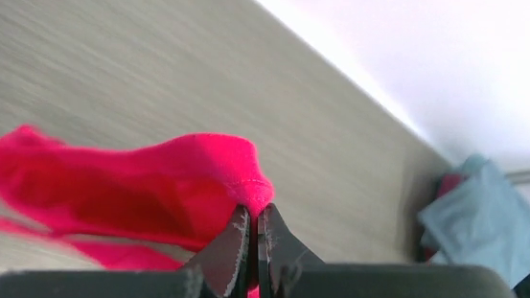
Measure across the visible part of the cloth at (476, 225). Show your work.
True size: about 22.1 cm
Opposite edges: (444, 195), (528, 274)
Size in the image = sqrt((528 - 444)^2 + (274 - 195)^2) = 115 px
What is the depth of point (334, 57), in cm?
67.5
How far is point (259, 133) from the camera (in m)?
0.551
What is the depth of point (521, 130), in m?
0.742
